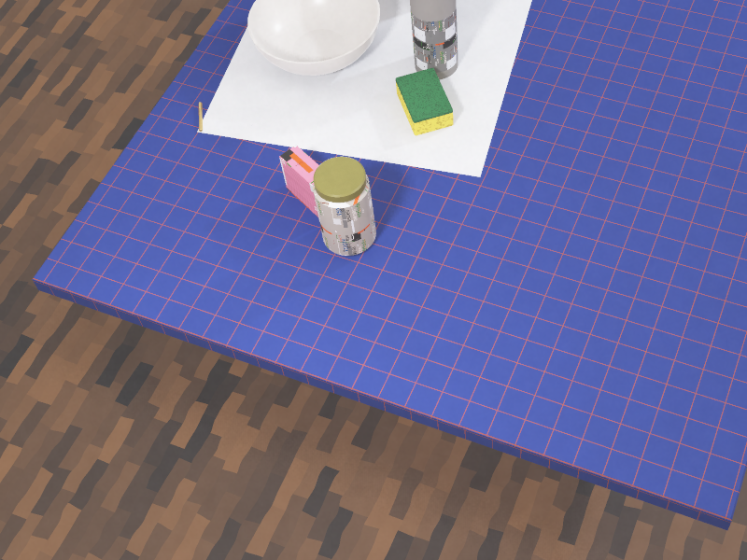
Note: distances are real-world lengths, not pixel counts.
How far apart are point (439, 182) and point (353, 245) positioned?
16.6 cm

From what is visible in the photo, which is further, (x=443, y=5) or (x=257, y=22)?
(x=257, y=22)

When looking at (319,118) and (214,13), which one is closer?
(319,118)

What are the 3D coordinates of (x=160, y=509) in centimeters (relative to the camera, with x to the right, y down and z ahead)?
(-42.2, 45.4, 225.8)

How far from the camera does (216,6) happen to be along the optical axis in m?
3.083

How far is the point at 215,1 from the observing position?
10.151 ft

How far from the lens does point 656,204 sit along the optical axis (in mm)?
1497

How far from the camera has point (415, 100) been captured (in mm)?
1595

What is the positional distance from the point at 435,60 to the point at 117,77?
1.547 m

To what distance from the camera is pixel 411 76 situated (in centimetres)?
162.2

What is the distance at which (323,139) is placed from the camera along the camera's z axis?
161.3 cm

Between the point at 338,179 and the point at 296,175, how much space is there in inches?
4.54

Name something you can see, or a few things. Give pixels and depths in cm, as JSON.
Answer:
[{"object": "sponge", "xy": [424, 102], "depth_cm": 159.1}]

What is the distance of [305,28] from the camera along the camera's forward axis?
68.37 inches

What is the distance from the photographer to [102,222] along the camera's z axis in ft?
5.124

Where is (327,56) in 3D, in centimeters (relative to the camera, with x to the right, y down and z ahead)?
(-6.9, -33.3, 170.0)

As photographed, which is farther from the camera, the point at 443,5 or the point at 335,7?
the point at 335,7

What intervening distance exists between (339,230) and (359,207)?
45 millimetres
